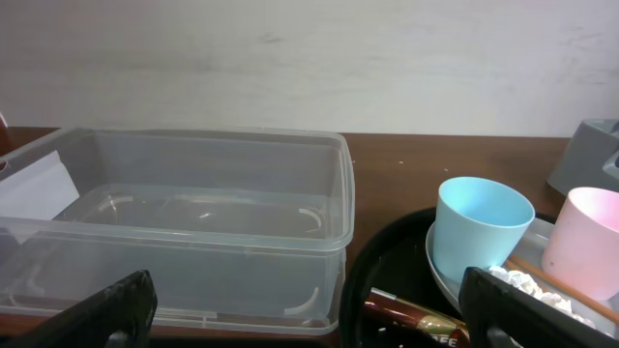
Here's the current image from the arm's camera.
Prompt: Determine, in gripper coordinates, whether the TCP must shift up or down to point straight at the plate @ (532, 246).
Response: down

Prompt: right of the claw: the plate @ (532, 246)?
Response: yes

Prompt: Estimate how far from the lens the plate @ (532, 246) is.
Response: approx. 352 millimetres

